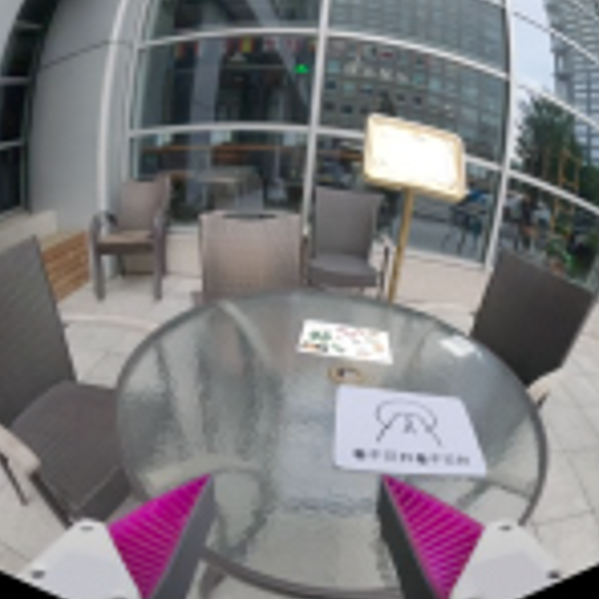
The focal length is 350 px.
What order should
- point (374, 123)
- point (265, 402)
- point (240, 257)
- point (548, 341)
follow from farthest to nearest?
1. point (240, 257)
2. point (374, 123)
3. point (548, 341)
4. point (265, 402)

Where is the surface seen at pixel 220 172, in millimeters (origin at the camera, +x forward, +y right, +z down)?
(3237, -751, -1256)

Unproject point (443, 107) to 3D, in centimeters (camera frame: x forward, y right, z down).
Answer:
(267.1, 129.1, -178.8)

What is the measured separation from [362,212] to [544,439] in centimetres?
248.2

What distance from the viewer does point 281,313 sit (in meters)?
0.949

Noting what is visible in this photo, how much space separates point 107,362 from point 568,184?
4.364 m

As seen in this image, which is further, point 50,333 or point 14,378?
point 50,333

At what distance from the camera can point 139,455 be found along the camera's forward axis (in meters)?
0.462

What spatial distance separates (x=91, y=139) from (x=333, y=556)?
3538mm

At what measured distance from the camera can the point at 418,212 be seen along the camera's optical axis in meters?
3.213

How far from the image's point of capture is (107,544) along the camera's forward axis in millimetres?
76

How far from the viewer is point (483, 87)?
8.196 ft

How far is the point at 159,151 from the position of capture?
3.209m

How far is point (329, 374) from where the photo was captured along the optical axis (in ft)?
2.329

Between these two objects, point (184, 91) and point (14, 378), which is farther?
point (184, 91)

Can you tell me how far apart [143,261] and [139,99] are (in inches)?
67.49

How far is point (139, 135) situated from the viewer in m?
3.014

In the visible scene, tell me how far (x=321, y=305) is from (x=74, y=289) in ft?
9.459

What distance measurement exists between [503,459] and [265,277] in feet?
4.502

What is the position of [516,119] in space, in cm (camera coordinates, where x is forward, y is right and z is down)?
(257.6, 206.4, -181.5)

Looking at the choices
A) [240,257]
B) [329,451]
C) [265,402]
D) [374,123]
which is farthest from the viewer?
[240,257]

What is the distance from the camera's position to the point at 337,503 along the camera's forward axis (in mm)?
419

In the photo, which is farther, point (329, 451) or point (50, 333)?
point (50, 333)
